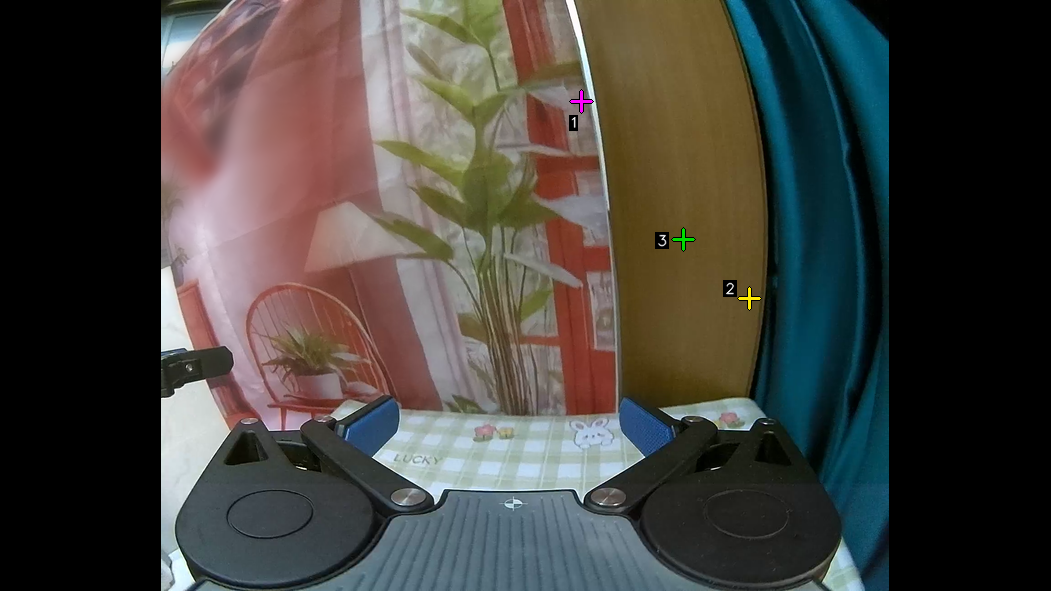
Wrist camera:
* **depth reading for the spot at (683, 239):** 546 mm
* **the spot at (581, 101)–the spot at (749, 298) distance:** 483 mm
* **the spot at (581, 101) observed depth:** 490 mm
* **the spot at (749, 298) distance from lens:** 546 mm
